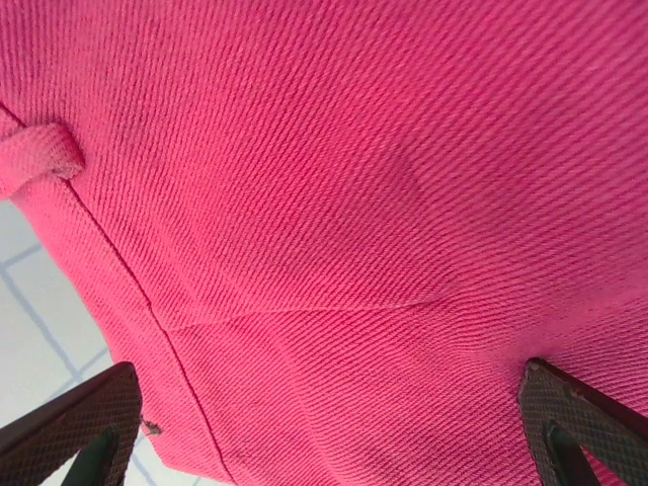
**Estimate the distance that separates the point at (613, 346) and the point at (150, 315). [mm] Tell me briefly.**
Approximately 125 millimetres.

**How far are the point at (447, 423) and the point at (369, 162) from each other in mm? Tell me briefly.**
Around 74 millimetres.

**camera to the point at (613, 346) distance pls
[mm] Tell me briefly.**
It's 85 millimetres away.

**Please estimate how far the point at (605, 422) lies from the point at (501, 380). [mm] Tell me briefly.**
Just about 32 millimetres.

**distance camera the point at (150, 315)
[mm] Tell me briefly.**
126 millimetres, roughly.

**For the point at (501, 380) and the point at (605, 422), how much farther from the camera is the first in mm? Tell me briefly.**
Around 32 millimetres deeper.

**Along the viewing direction, how far away is the point at (447, 423) in mm? Tell me briefly.**
Somewhere near 106 millimetres.

**Say the depth of the point at (369, 162). [mm] Tell me briefly.**
That's 78 millimetres.

